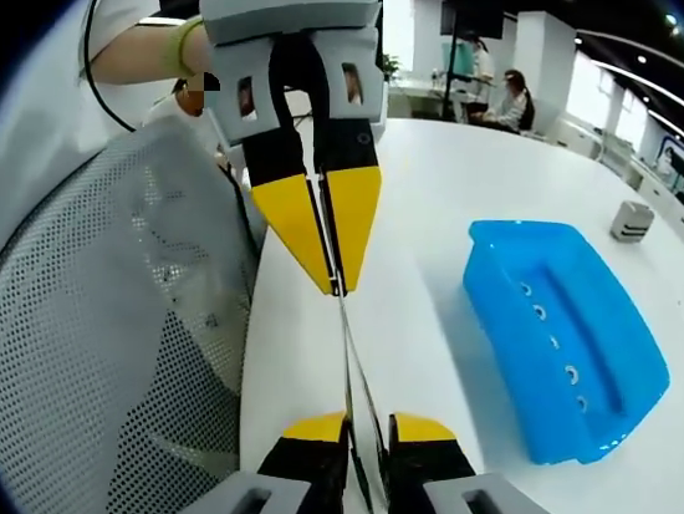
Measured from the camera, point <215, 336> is 6.4 inches away.
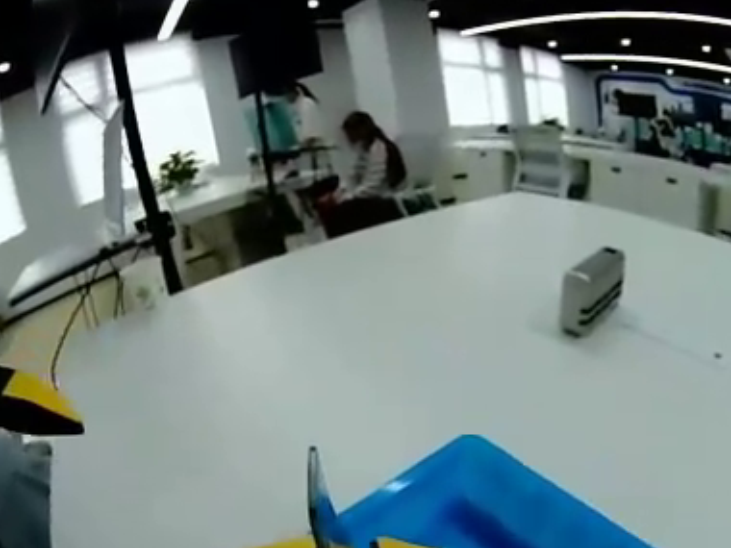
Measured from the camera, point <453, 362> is 14.2 inches away.
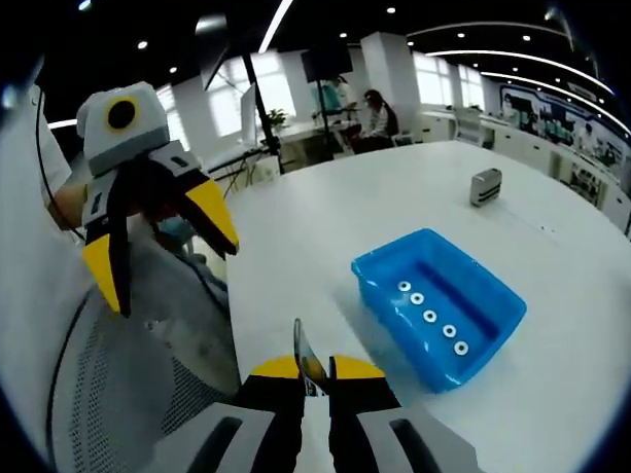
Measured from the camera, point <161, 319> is 6.9 inches away.
